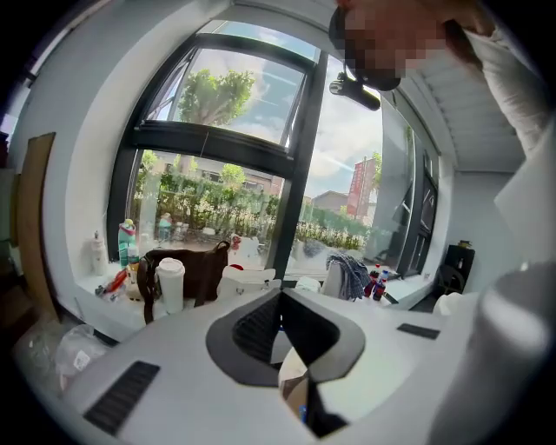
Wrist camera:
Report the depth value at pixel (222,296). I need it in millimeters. 381 mm.
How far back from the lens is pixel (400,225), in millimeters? 1222 mm.
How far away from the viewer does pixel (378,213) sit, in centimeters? 102.0 cm.
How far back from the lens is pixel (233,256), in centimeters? 73.0 cm.
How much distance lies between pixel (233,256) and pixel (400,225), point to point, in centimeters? 178.7 cm.
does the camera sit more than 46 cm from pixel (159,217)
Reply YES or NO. YES.
